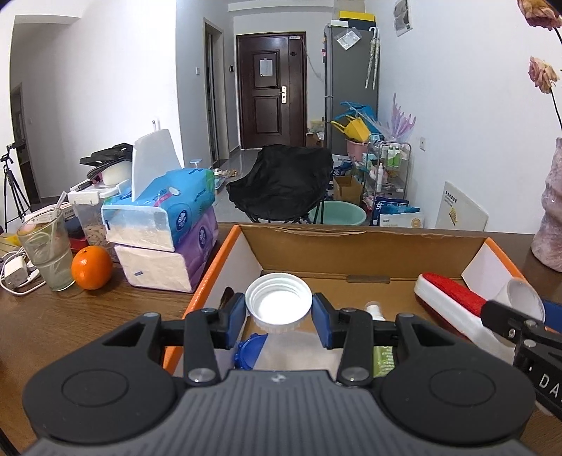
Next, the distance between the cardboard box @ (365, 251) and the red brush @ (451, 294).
Roughly 11.6 cm in a straight line.
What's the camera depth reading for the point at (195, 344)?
The depth is 7.4 cm.
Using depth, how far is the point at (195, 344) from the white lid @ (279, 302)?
It comes to 7.5 cm.
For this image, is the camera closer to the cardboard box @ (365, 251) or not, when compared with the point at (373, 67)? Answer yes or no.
yes
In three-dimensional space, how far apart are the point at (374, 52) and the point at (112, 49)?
I get 276.9 cm.
